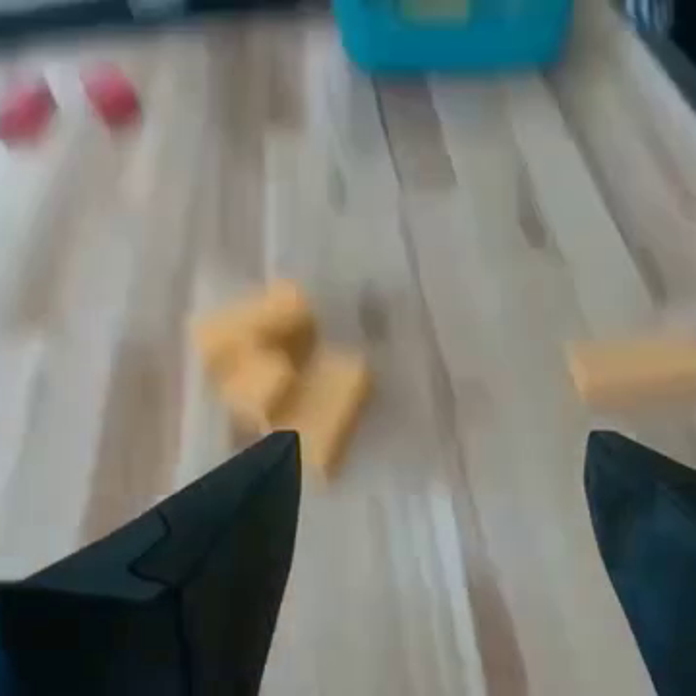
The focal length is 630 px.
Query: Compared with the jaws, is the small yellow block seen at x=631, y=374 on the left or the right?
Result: Confirmed: right.
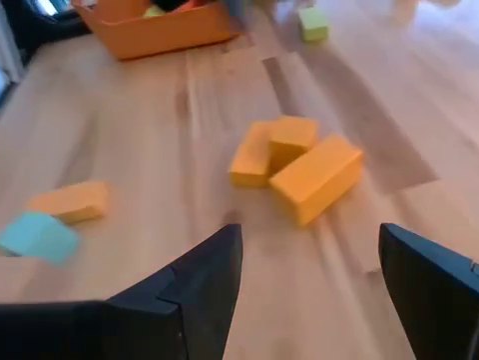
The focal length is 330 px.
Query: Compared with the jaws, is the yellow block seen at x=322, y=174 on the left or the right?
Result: Confirmed: right.
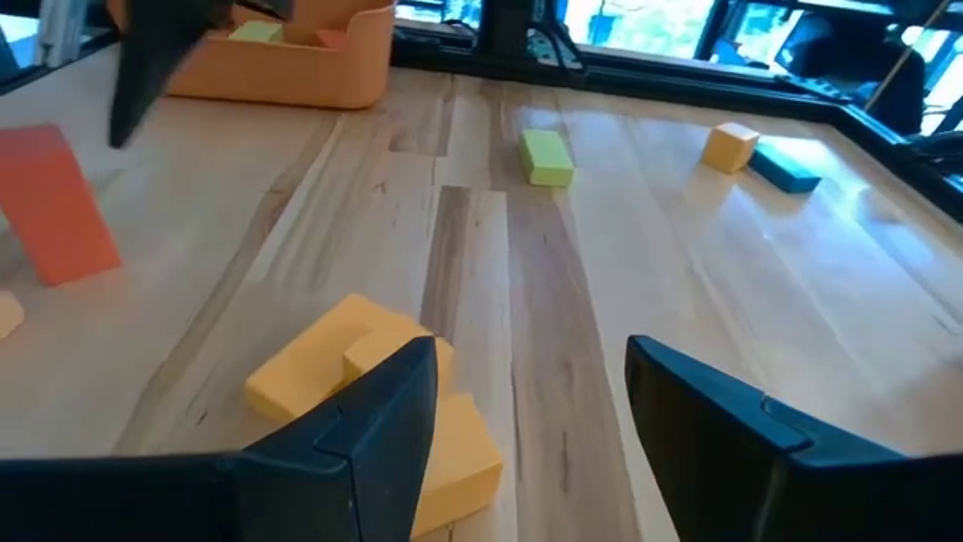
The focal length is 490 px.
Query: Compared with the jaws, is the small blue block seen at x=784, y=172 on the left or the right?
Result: Confirmed: right.
